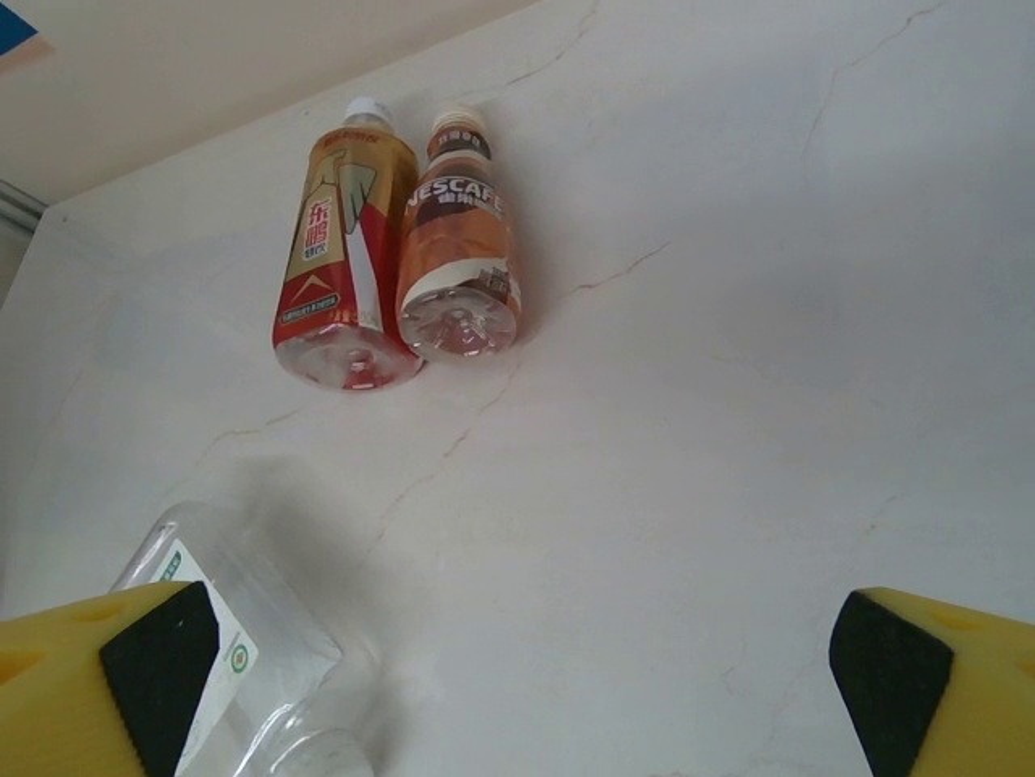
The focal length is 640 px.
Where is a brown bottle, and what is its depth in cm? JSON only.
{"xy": [458, 275], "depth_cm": 27.3}
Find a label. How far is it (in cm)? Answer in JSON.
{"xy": [238, 651], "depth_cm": 26.4}
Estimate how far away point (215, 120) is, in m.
0.562
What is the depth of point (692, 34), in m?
0.343
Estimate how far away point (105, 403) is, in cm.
48.5
